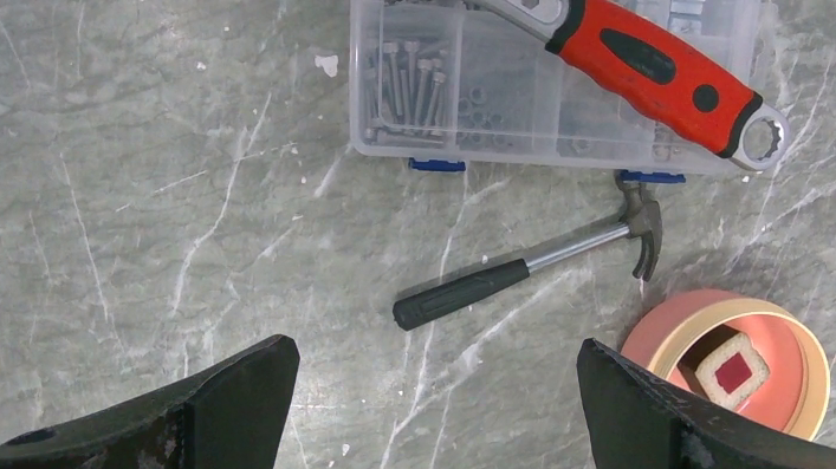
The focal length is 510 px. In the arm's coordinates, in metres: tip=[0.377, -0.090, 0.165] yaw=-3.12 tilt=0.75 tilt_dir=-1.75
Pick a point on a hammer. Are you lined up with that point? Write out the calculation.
Hammer: at (418, 310)
Going straight down, the gripper lands at: (399, 276)
Offset right in the image ≈ 0.010 m
Offset up in the image ≈ -0.017 m
Image right, in the arm's axes = (cos(yaw), sin(yaw)) = (cos(-3.12), sin(-3.12)) = (-1.000, -0.022)
Image up, in the arm's axes = (-sin(yaw), cos(yaw)) = (0.022, -1.000)
Move = offset right × image right + offset up × image up = 0.010 × (-1.000, -0.022) + (-0.017) × (0.022, -1.000) = (-0.010, 0.017) m
Goal = tip + move = (0.377, -0.090) + (-0.010, 0.017) = (0.367, -0.073) m
Distance to move = √((-0.010)² + 0.017²) = 0.01972 m
Lined up (within 0.02 m)? 0.01972 < 0.02, so yes
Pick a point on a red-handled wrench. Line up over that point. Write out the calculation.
Red-handled wrench: at (640, 62)
Going straight down, the gripper lands at: (399, 276)
Offset right in the image ≈ 0.105 m
Offset up in the image ≈ 0.107 m
Image right, in the arm's axes = (cos(yaw), sin(yaw)) = (cos(-3.12), sin(-3.12)) = (-1.000, -0.022)
Image up, in the arm's axes = (-sin(yaw), cos(yaw)) = (0.022, -1.000)
Move = offset right × image right + offset up × image up = 0.105 × (-1.000, -0.022) + 0.107 × (0.022, -1.000) = (-0.103, -0.109) m
Goal = tip + move = (0.377, -0.090) + (-0.103, -0.109) = (0.274, -0.199) m
Distance to move = √((-0.103)² + (-0.109)²) = 0.150 m
Lined up before moving (within 0.02 m)? 0.150 ≥ 0.02, so no
